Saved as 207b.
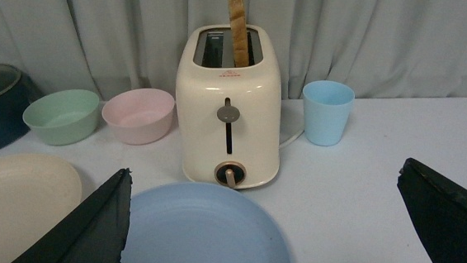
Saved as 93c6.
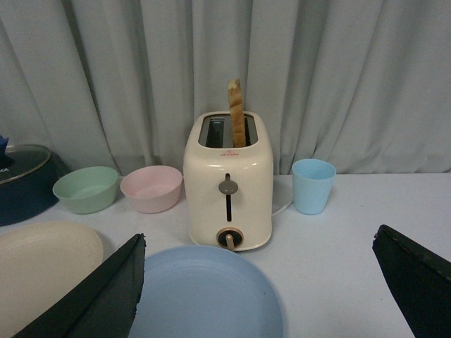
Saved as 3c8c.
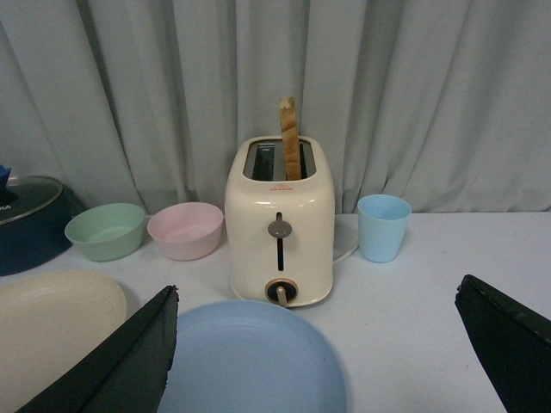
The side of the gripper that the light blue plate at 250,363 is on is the left.
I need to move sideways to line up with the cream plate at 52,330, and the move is 28.0 cm left.
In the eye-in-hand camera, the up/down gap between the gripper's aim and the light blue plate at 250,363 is 25.2 cm down.
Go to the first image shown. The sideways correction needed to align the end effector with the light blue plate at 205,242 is 3.2 cm left.
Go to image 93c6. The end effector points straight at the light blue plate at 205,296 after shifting 3.5 cm left and 25.2 cm down.
